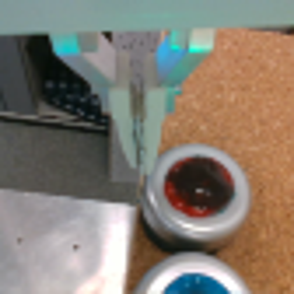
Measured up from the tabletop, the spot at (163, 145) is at 0 inches.
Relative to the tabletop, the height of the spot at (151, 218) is 1 inch.
